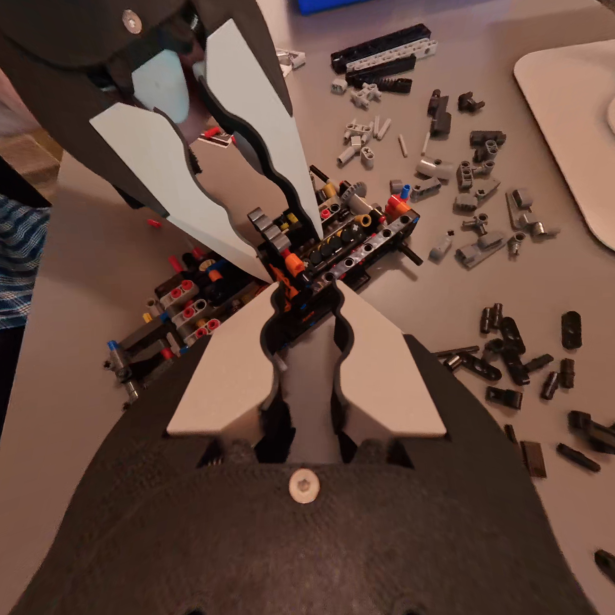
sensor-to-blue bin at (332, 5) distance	32 cm
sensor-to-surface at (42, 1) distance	8 cm
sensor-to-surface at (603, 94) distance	21 cm
